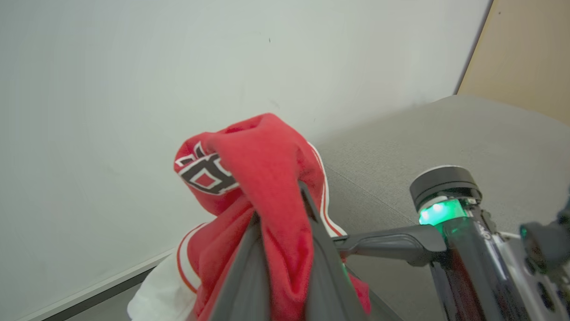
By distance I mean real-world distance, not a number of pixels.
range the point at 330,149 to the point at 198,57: 40.1cm
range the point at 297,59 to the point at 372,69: 37.5cm
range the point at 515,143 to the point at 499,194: 29.2cm
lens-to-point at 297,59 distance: 65.1cm
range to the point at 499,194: 47.0cm
